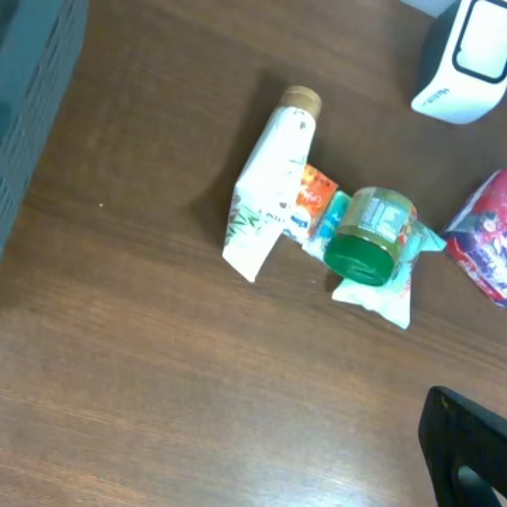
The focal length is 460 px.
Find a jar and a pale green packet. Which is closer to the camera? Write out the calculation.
Jar: pixel (364, 252), depth: about 43.5 cm
Pale green packet: pixel (383, 300), depth: about 48.2 cm
Compare the depths: 43.5 < 48.2
Closer to the camera: jar
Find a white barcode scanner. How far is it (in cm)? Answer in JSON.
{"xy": [476, 33], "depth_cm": 50.6}
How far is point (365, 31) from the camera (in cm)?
56.8
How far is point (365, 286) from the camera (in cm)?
48.0
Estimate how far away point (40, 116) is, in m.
0.342
